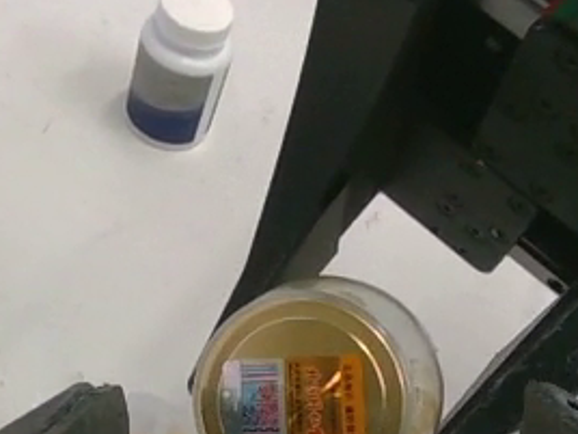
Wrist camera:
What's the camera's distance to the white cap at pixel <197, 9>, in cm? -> Roughly 44.8 cm from the viewpoint.
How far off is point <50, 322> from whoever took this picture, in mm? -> Looks like 412 mm.
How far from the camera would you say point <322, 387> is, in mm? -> The depth is 147 mm.
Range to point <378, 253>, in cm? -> It's about 50.2 cm away.
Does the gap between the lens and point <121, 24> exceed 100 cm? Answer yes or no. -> No
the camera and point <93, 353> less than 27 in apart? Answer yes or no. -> Yes
